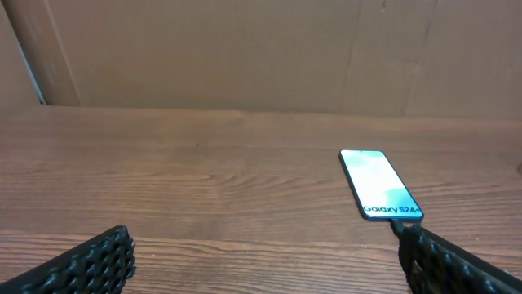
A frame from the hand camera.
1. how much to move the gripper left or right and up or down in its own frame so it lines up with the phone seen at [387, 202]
right by 16.4 centimeters, down by 14.5 centimeters
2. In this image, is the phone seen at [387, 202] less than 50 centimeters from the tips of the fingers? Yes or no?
yes
